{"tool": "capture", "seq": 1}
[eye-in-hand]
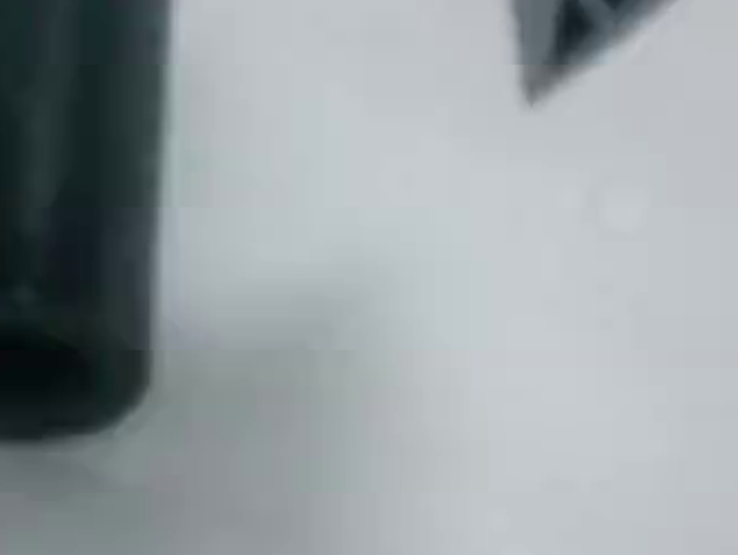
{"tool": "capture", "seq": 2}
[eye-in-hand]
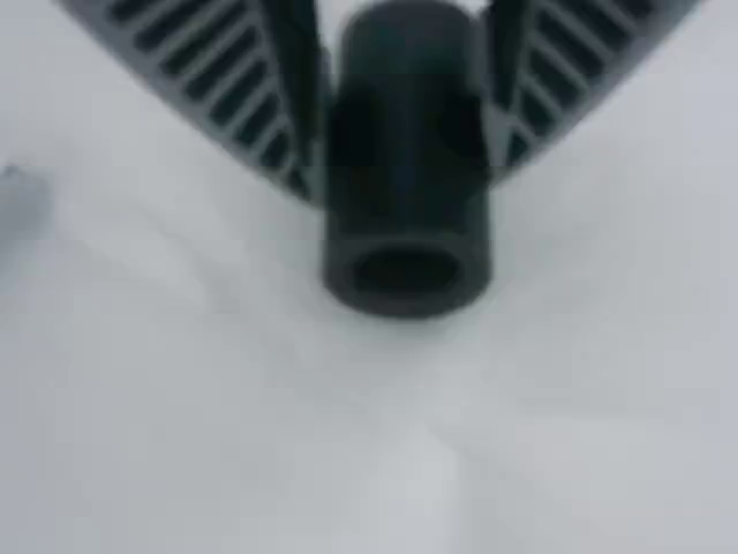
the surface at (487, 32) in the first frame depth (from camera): 0.138 m.
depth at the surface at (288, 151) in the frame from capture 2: 0.086 m.
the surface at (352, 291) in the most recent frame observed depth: 0.103 m.
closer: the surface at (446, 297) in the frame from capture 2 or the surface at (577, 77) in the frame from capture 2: The surface at (577, 77) in the frame from capture 2.
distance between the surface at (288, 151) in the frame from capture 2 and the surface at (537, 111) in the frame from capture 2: 0.039 m.
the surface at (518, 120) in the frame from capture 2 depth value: 0.082 m.
